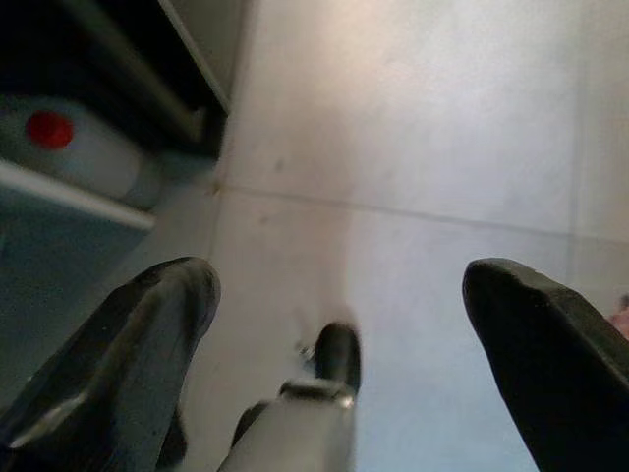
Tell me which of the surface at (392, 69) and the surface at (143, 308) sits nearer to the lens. surface at (143, 308)
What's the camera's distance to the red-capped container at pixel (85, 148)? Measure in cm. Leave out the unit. 50.4
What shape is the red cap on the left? The red cap looks round.
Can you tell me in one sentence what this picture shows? A blurry downward view shows a pale tiled floor with dark gripper fingers reaching in from the lower edge and a whitish container with a red cap beside dark furniture on the left.
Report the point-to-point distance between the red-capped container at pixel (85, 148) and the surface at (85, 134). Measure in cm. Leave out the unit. 1.9
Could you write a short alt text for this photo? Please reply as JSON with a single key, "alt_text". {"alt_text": "Blurry view from above of dark gripper fingers over a light tiled floor, with a red-capped container at the left."}
